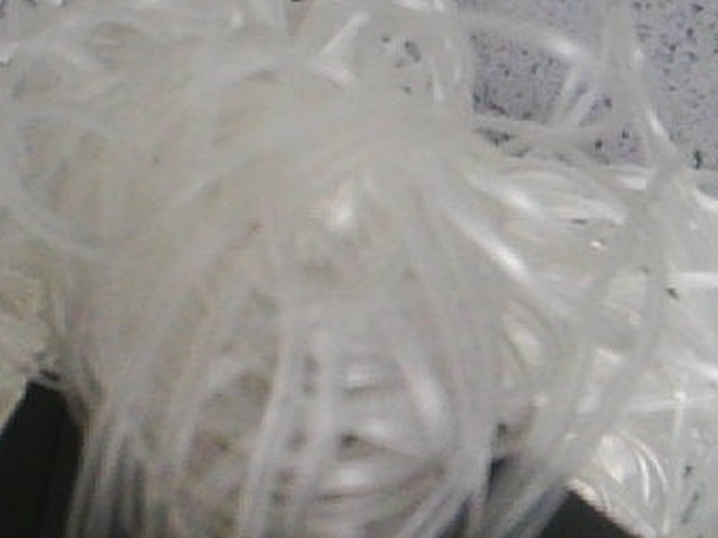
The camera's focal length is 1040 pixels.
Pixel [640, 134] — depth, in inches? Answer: approx. 9.5 inches
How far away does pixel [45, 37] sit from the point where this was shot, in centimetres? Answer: approx. 13.6 centimetres
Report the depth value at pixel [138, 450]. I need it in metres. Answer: approx. 0.092 metres
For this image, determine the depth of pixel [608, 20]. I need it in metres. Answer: approx. 0.248 metres
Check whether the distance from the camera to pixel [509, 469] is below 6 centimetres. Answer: no
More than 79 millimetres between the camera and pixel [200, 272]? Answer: yes
